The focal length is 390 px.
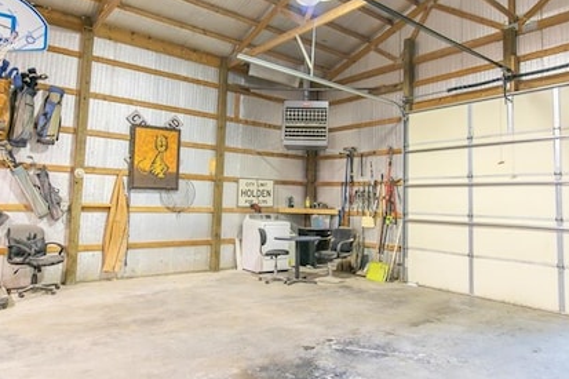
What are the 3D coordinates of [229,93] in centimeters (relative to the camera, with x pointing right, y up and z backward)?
(-112, 198, -796)

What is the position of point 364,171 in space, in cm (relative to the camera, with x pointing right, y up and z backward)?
(165, 38, -799)

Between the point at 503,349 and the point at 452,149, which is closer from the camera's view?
the point at 503,349

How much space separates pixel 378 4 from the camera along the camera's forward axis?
411 cm

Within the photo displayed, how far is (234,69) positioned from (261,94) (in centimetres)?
80

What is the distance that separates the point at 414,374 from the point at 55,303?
4.24m

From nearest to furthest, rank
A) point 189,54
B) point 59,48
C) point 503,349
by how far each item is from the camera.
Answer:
point 503,349, point 59,48, point 189,54

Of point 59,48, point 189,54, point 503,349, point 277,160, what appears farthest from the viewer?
point 277,160

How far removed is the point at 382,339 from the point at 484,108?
4.14m

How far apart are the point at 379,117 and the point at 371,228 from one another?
7.25ft

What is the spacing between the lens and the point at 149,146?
22.6ft

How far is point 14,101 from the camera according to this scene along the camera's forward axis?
18.2 ft

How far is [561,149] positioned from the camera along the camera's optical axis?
5.16 meters

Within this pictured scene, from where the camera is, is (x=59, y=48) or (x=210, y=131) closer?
(x=59, y=48)

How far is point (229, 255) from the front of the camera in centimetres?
783

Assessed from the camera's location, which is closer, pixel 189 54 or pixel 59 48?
pixel 59 48

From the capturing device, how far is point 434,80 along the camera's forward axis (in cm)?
684

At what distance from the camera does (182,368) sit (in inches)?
121

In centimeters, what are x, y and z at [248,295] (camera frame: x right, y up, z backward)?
(-50, -149, -559)

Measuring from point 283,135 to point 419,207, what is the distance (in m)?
3.12

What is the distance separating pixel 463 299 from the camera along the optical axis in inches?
225

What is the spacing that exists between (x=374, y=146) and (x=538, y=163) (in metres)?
3.04

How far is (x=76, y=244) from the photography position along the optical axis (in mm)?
6170
